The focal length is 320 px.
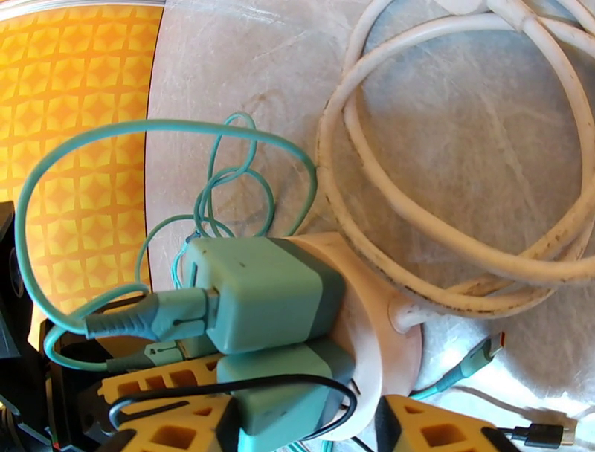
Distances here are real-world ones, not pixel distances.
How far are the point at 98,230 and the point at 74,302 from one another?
0.152m

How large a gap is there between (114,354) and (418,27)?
197 mm

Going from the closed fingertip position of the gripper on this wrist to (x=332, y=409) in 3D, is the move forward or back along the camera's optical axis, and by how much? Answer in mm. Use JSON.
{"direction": "forward", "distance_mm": 22}

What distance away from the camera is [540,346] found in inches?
3.21

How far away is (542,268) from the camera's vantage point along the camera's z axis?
68 millimetres

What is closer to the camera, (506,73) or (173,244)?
(506,73)

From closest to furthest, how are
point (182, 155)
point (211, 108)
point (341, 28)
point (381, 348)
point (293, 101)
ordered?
point (381, 348), point (341, 28), point (293, 101), point (211, 108), point (182, 155)

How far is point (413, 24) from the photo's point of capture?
100 mm

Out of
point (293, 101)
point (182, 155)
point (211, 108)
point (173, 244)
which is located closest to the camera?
point (293, 101)

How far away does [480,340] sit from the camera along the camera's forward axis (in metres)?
0.101

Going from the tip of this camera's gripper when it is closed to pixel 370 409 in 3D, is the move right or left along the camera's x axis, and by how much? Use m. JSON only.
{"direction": "right", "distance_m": 0.022}

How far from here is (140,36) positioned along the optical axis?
42.3cm

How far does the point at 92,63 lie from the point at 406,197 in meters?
0.595

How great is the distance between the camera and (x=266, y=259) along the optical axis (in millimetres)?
105

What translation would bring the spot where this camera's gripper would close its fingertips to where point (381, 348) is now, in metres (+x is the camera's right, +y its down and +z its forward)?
(0.023, -0.012, 0.014)

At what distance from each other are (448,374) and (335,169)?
0.346 ft

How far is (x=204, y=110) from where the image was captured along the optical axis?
256 mm

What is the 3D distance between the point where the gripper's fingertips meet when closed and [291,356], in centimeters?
1.9

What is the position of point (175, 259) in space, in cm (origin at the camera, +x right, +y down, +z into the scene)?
(-16.1, 2.0, 35.4)

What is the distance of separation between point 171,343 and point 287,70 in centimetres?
16.0

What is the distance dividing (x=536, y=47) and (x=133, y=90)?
23.58 inches

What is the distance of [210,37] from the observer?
23.9cm

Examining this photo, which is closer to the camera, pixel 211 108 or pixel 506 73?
pixel 506 73

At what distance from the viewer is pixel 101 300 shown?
0.428ft

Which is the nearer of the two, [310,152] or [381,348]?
[381,348]

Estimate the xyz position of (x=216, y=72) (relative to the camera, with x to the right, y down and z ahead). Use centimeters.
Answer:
(-8.0, -14.8, 23.2)

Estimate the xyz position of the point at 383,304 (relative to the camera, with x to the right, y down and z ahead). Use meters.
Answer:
(0.027, 0.022, 0.110)
